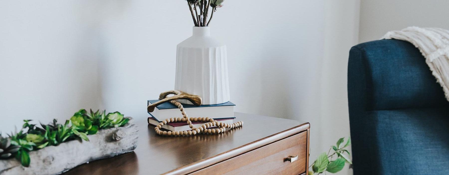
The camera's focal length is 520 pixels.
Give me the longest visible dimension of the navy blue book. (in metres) 0.22 m.
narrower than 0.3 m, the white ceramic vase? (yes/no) Yes.
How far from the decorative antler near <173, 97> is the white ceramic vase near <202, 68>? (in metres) 0.11 m.
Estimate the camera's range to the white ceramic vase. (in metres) 1.38 m.
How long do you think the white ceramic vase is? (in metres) 0.21 m.
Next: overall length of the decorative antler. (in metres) 0.14 m.
